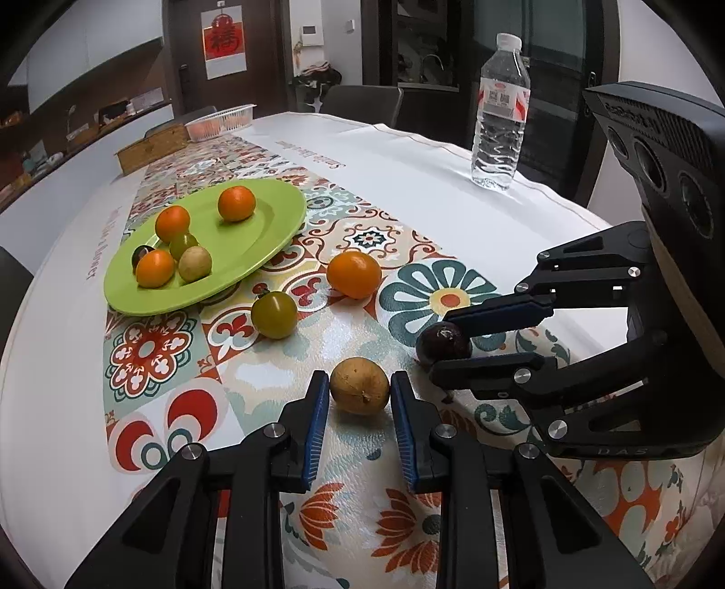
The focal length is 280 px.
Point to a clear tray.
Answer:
(222, 122)

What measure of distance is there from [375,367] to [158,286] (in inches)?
7.49

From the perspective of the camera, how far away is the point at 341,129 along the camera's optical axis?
571mm

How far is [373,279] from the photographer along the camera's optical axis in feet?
0.569

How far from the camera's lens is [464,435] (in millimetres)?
75

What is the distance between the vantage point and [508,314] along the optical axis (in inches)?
4.86

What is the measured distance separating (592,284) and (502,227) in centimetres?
17.7

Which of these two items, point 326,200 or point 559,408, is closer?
point 559,408

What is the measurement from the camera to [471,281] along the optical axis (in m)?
0.196

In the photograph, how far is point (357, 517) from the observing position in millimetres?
97

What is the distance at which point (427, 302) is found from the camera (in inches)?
7.16

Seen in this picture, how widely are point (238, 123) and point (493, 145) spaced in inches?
33.14

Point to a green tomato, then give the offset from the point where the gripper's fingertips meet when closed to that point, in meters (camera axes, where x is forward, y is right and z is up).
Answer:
(274,314), offset (0.020, -0.047, 0.031)

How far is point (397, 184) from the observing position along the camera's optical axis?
0.317m

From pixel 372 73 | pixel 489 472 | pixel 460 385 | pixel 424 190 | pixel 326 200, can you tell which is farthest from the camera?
pixel 372 73

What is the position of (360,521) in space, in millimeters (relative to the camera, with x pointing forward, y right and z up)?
(95, 1, -93)

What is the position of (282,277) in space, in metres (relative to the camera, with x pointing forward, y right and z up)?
(0.202, -0.058, 0.023)

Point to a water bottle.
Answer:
(498,113)

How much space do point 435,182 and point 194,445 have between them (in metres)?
0.359

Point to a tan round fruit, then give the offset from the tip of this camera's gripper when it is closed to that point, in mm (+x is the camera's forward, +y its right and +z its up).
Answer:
(358, 385), offset (-16, 0, 2)

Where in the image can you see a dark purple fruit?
[442, 341]

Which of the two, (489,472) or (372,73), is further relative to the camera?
(372,73)

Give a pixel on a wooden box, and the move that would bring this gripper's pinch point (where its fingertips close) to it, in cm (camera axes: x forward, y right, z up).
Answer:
(151, 151), offset (48.6, -68.6, 55.1)
